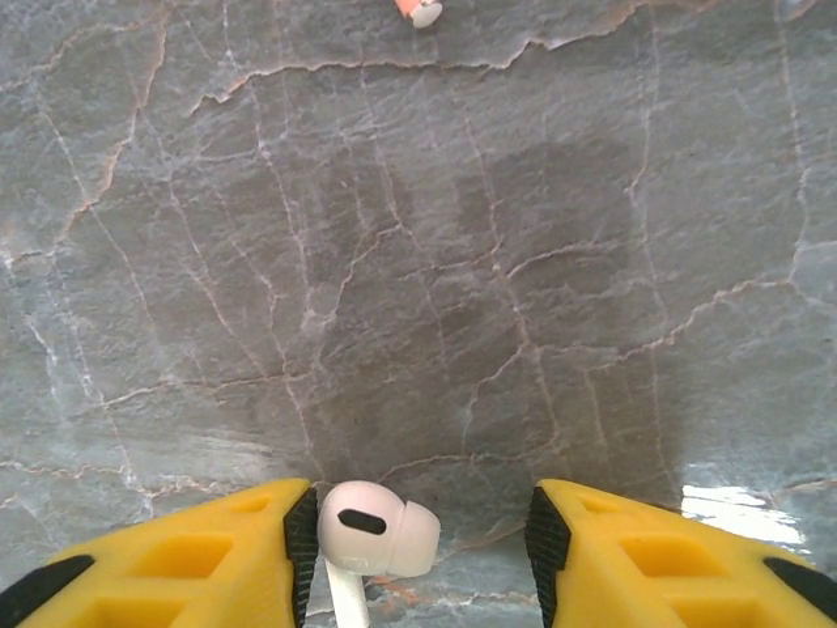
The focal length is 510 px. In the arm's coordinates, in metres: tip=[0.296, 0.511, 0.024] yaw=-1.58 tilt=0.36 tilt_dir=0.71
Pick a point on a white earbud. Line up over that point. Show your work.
White earbud: pixel (370, 533)
Where the gripper would land: (425, 502)
Gap right in the picture ≈ -0.007 m
Gap up in the picture ≈ -0.002 m
Picture right, in the arm's axes = (cos(yaw), sin(yaw)) = (cos(-1.58), sin(-1.58)) = (-0.009, -1.000)
Picture up, in the arm's axes = (-sin(yaw), cos(yaw)) = (1.000, -0.009)
Move = gap right × picture right + gap up × picture up = -0.007 × (-0.009, -1.000) + (-0.002) × (1.000, -0.009) = (-0.002, 0.007) m
Goal = tip + move = (0.296, 0.511) + (-0.002, 0.007) = (0.294, 0.518) m
Distance to move = √((-0.002)² + 0.007²) = 0.007 m
Lined up before moving (within 0.02 m)? 0.007 < 0.02, so yes
